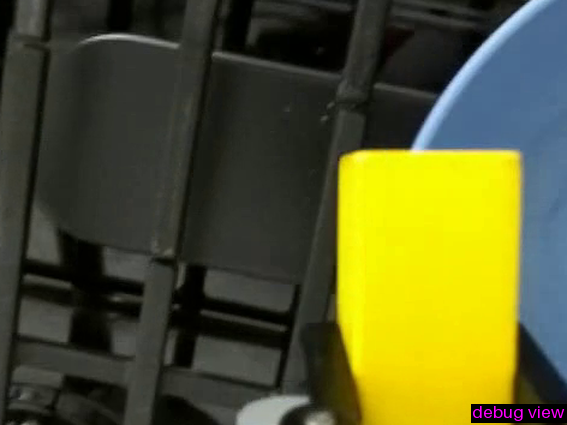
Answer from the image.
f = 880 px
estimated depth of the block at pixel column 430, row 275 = 15.9 cm.
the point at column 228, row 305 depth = 33.7 cm.
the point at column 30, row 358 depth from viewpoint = 29.9 cm.
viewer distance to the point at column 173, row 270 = 28.7 cm.
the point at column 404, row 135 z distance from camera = 31.8 cm.
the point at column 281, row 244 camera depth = 32.3 cm.
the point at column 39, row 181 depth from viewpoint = 32.0 cm.
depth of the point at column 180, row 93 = 27.5 cm.
